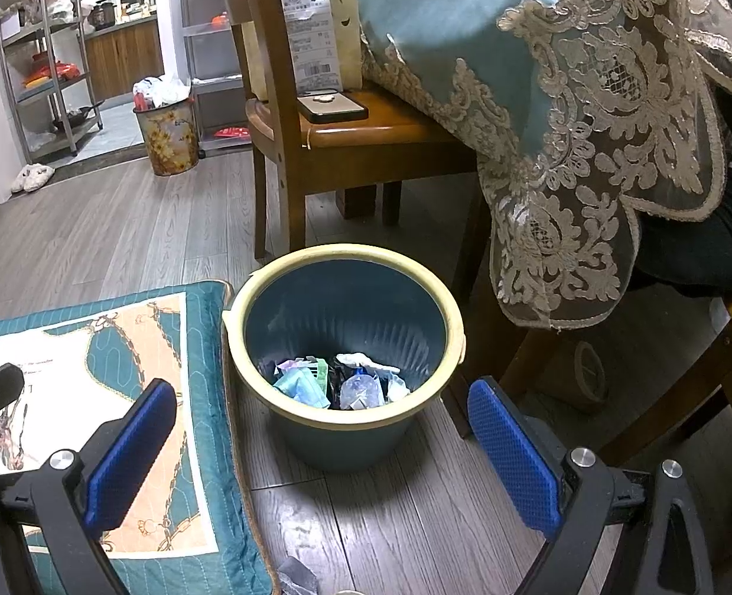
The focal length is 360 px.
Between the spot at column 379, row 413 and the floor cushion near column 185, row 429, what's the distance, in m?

0.189 m

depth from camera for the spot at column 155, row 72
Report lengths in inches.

93.2 in

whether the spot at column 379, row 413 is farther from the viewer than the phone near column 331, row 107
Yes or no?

No

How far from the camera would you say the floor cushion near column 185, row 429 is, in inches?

12.2 in

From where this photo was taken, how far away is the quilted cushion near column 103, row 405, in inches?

12.3 in

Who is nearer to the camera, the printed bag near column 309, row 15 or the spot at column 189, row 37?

The printed bag near column 309, row 15

